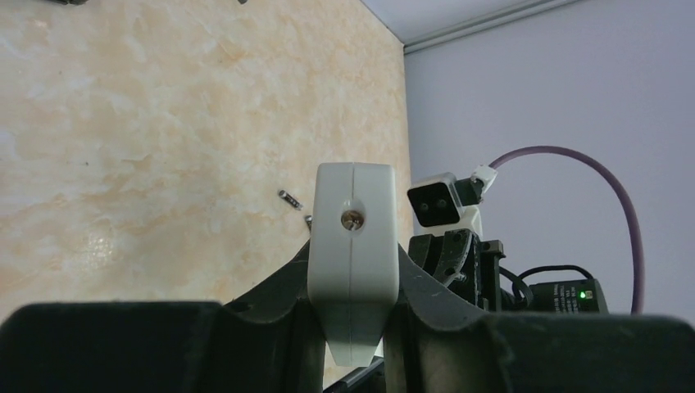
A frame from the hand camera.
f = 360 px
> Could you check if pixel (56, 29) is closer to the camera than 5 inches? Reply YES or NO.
NO
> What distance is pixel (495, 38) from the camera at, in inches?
about 33.0 inches
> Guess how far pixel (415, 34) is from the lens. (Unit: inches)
about 35.3 inches
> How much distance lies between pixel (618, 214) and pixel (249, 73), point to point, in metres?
about 0.729 metres
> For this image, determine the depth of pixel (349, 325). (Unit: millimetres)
about 93 millimetres
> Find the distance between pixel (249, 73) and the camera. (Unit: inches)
about 17.7 inches
